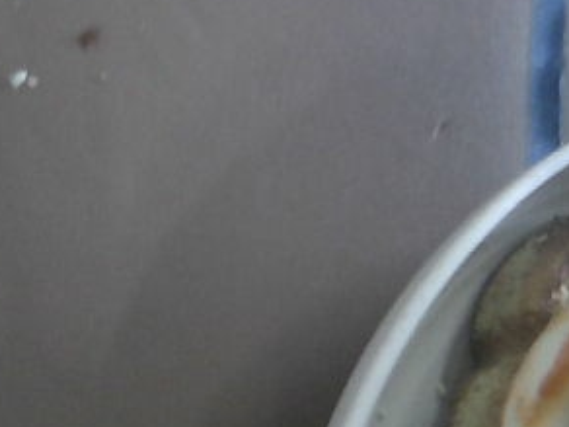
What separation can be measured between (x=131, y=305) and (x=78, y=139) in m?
0.04

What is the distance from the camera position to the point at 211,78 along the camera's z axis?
18.9 centimetres

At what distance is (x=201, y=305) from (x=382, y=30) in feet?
0.24

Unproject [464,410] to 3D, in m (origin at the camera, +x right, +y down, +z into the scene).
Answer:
(0.034, 0.037, 0.176)

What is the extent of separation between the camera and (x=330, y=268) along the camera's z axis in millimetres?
197

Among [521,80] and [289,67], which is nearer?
[289,67]

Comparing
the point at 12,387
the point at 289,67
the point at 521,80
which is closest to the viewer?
the point at 12,387

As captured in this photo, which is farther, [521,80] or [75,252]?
[521,80]

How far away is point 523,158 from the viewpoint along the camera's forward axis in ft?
0.71

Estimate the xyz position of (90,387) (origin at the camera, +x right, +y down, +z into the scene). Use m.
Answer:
(-0.038, 0.034, 0.176)

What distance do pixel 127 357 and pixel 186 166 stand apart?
0.132ft

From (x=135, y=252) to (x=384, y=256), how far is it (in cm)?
5.6

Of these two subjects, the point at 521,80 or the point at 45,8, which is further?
the point at 521,80

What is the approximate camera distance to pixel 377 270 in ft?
0.66

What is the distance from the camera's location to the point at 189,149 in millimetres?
186

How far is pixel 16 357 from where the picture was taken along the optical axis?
17.1 centimetres

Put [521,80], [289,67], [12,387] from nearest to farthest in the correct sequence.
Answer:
[12,387]
[289,67]
[521,80]

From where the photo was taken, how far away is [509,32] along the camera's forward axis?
21.8 cm

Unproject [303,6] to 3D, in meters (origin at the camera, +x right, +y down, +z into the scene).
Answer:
(0.004, -0.045, 0.197)

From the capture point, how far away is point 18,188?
173mm

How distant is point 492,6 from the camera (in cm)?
21.6

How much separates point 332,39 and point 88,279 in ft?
0.24
